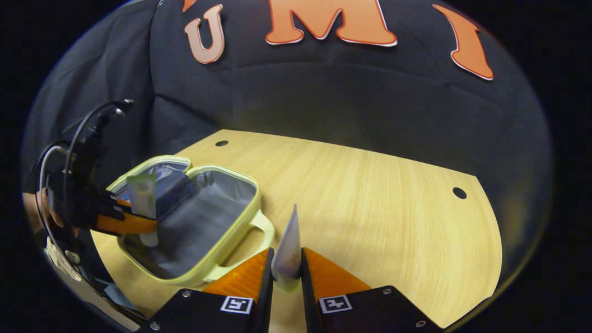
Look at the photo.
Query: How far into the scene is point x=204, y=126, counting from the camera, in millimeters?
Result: 811 mm.
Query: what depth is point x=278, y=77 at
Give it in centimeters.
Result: 51.3 cm.
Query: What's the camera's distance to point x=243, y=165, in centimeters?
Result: 52.9 cm.
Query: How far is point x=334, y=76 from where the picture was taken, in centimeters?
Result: 44.5 cm.
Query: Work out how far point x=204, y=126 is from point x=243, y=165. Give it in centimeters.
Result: 47.6 cm.
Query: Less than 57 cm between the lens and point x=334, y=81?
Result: Yes.
